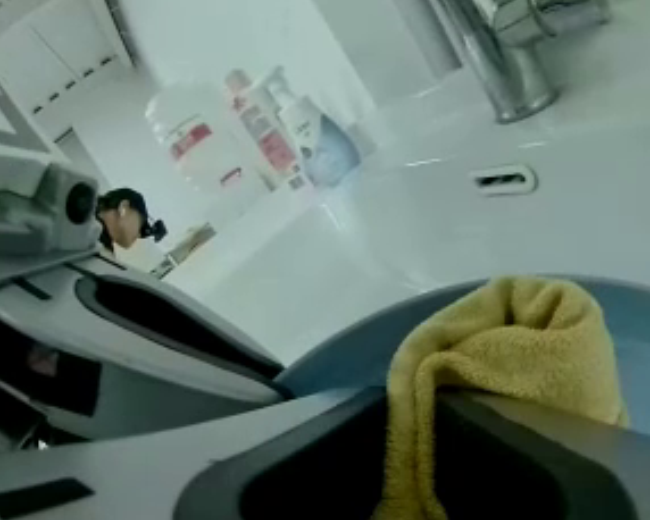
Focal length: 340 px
distance camera to the point at (448, 282): 0.30 metres.
the point at (139, 339) depth from viewpoint: 0.11 metres.
farther target (the point at (607, 39), the cloth located at (503, 362)): The point at (607, 39).
distance to the point at (385, 169) minus distance to the point at (585, 64): 0.15 metres.
further back: the point at (248, 87) or the point at (201, 73): The point at (201, 73).
Distance (the point at (201, 73), the cloth located at (503, 362)): 1.44 metres.
3D distance between the point at (448, 282) and the point at (585, 64): 0.21 metres.
